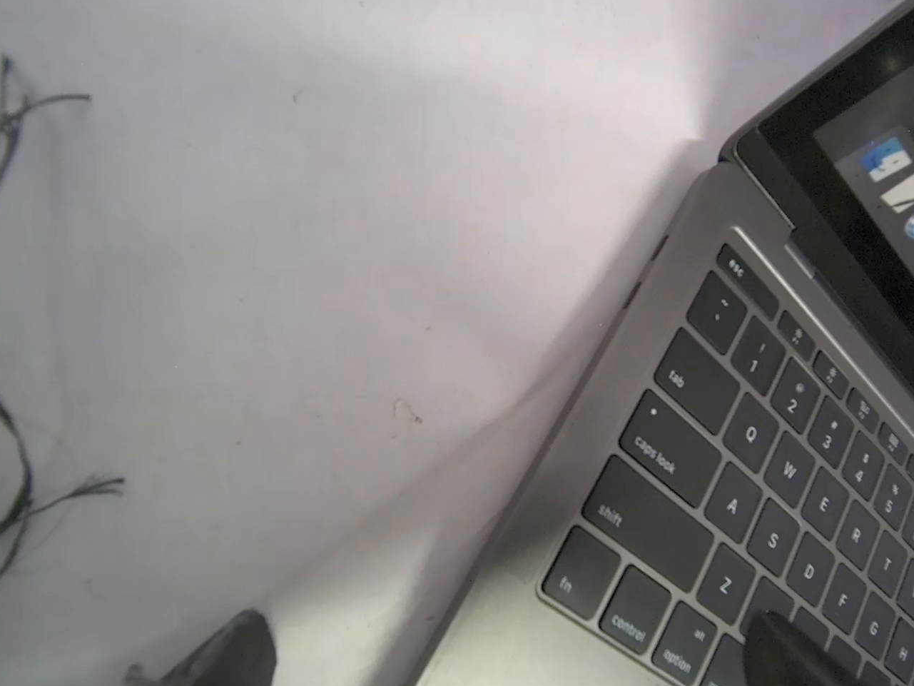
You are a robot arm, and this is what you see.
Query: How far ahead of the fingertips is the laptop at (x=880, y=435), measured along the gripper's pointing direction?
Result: 74 mm.
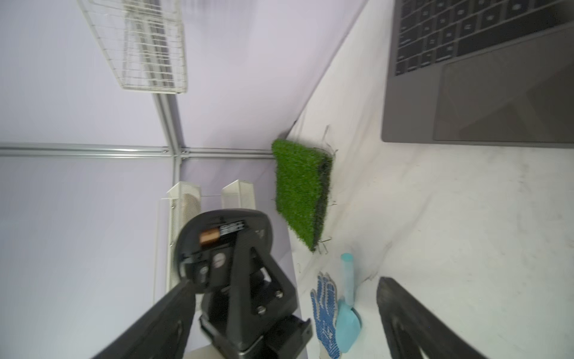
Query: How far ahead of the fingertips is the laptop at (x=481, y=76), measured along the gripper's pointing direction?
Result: 172 mm.
